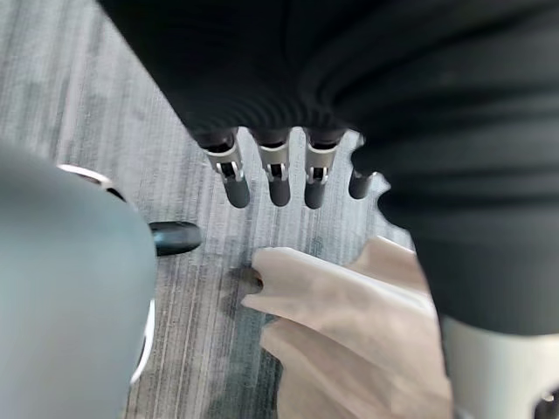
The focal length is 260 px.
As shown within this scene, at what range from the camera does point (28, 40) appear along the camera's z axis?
43.2 centimetres

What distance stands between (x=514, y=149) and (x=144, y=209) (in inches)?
21.61

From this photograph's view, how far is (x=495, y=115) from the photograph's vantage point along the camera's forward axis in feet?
0.155

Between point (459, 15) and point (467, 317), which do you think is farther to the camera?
point (467, 317)

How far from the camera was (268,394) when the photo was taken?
1.912 feet

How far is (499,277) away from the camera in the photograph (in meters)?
0.058

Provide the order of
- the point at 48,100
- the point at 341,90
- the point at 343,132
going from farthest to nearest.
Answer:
the point at 48,100 > the point at 343,132 > the point at 341,90

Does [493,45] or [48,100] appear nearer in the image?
[493,45]

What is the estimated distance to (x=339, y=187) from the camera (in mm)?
647

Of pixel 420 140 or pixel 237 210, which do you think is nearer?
pixel 420 140

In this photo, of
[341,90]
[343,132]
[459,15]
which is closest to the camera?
[459,15]

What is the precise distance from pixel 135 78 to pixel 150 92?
34 millimetres

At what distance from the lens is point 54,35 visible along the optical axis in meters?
0.445

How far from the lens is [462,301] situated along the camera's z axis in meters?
0.066

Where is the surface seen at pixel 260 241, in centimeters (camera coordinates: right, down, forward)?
(-5.8, 5.3, 58.3)

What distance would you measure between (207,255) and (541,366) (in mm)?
535

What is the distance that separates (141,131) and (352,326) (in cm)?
48.6

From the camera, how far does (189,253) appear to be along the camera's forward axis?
1.750 feet

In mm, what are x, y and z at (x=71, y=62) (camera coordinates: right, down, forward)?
(-372, -267, 454)

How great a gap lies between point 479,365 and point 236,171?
12.5 centimetres

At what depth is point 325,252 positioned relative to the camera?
0.633 meters

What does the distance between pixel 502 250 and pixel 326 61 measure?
0.179 ft

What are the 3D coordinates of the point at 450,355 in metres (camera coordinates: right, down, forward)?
(0.048, 0.040, 0.077)
